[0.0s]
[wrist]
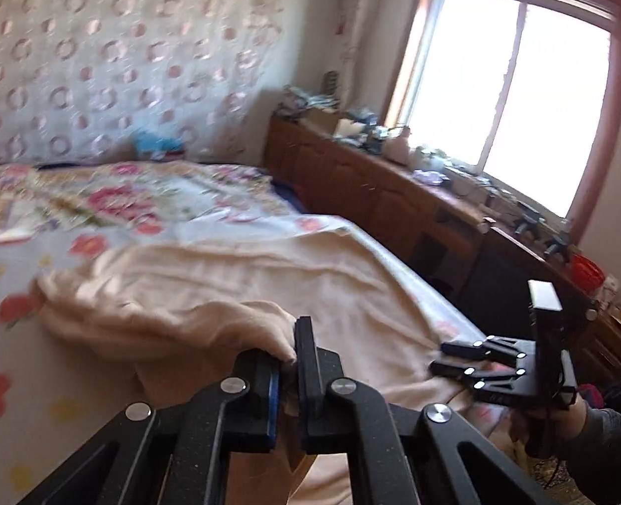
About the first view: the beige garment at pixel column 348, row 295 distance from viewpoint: 0.40 metres
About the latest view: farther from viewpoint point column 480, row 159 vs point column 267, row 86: point column 267, row 86
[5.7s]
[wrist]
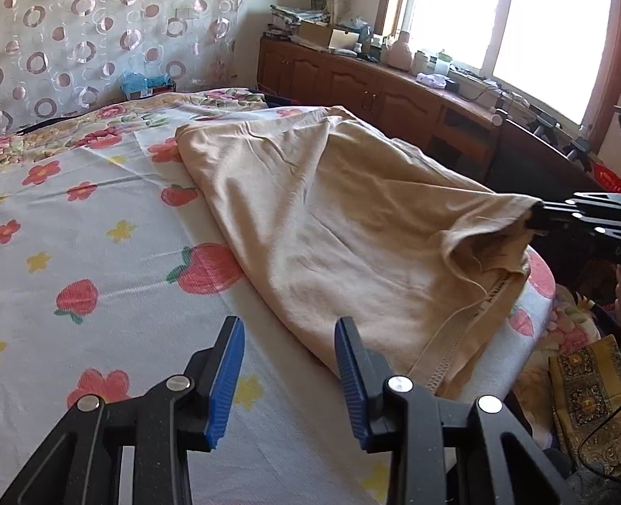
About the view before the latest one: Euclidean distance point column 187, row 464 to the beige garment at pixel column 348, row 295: 0.36 metres
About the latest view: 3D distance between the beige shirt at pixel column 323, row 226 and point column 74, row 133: 1.17 metres
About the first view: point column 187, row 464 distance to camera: 0.05 metres
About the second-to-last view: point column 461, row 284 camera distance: 0.88 metres
